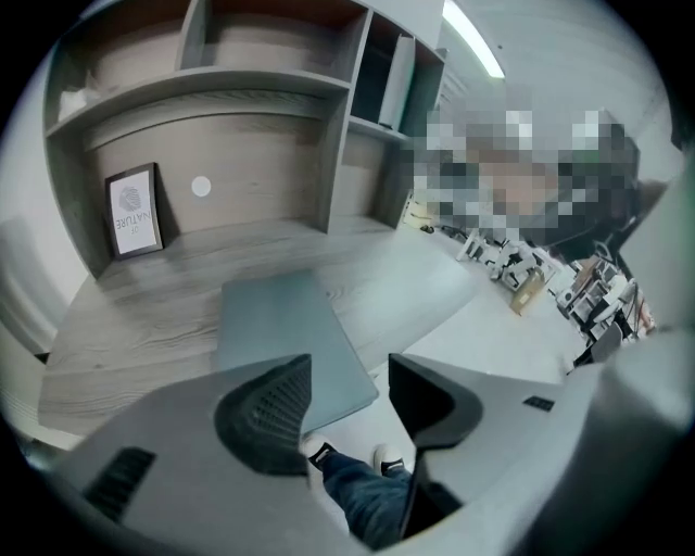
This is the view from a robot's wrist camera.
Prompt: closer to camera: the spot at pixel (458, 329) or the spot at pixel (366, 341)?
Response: spot at pixel (366, 341)

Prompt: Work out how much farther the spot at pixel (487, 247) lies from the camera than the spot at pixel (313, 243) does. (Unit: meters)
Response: 1.974

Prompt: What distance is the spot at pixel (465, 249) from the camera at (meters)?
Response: 2.152

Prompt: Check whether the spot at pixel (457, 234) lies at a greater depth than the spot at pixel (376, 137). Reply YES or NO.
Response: YES

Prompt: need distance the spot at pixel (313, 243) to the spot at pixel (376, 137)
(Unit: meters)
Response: 0.380

